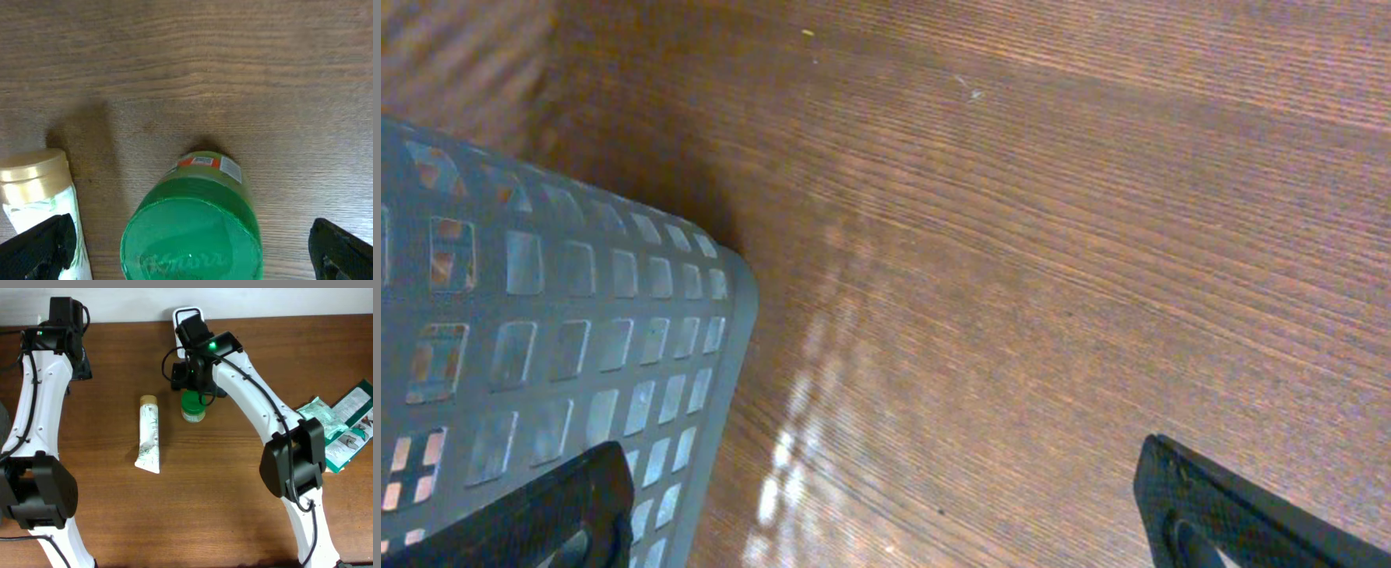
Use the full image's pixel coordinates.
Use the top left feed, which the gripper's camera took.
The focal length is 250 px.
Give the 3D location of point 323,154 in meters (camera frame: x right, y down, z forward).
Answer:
(0.095, 0.010, 0.174)

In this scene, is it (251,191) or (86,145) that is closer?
(251,191)

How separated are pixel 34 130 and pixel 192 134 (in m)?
0.135

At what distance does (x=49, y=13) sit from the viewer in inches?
7.40

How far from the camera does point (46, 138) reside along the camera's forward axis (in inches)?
8.25

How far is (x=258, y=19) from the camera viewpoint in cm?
16.4

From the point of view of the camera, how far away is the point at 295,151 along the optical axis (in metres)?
0.177

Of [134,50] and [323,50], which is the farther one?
[134,50]

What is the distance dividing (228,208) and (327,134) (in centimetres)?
10.4

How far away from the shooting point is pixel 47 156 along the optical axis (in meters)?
0.181

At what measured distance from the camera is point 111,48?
0.185 m

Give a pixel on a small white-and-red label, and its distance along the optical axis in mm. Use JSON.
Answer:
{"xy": [207, 161], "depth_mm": 155}

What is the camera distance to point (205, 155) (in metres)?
0.170

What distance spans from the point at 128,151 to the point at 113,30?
9.1 cm

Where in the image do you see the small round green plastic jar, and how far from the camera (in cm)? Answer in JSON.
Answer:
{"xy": [192, 232], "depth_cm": 11.1}

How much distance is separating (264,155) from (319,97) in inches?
2.09

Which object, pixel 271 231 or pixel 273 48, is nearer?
pixel 273 48

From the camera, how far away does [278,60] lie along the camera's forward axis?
0.549 feet

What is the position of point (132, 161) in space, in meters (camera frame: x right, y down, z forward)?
(-0.043, 0.018, 0.200)
